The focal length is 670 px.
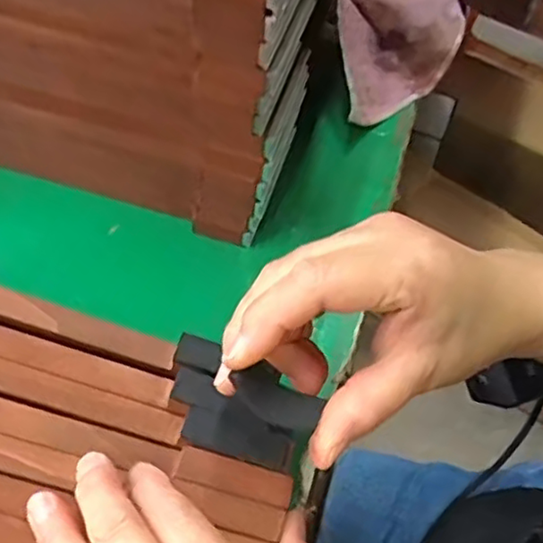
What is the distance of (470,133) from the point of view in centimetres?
102.6

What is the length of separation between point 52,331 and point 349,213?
8.79 inches

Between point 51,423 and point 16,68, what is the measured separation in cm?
20.1

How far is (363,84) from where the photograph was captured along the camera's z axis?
0.523m

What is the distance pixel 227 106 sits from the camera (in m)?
0.342

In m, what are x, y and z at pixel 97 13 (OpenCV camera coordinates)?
(-0.084, -0.123, 0.334)

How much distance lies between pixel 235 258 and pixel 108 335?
0.123 metres

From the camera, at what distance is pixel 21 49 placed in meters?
0.368

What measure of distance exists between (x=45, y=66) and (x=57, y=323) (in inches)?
5.64

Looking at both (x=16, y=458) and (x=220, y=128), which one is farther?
(x=220, y=128)

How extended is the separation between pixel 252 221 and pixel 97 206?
103mm

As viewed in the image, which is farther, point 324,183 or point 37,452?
point 324,183

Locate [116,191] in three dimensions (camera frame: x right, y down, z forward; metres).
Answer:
(-0.100, -0.050, 0.435)

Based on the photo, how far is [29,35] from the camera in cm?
35.8

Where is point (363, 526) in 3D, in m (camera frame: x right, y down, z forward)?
(0.065, 0.180, 0.458)

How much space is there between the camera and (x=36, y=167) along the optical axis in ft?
1.442

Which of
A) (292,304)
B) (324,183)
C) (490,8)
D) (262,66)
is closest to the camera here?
(292,304)

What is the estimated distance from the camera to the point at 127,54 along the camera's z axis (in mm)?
346

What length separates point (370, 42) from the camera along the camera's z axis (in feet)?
1.754

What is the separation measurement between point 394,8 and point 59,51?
273 millimetres

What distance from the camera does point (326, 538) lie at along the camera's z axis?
0.455 m

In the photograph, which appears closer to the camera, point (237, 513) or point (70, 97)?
point (237, 513)

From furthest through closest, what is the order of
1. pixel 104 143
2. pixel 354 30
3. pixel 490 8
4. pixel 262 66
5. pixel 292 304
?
pixel 490 8 → pixel 354 30 → pixel 104 143 → pixel 262 66 → pixel 292 304
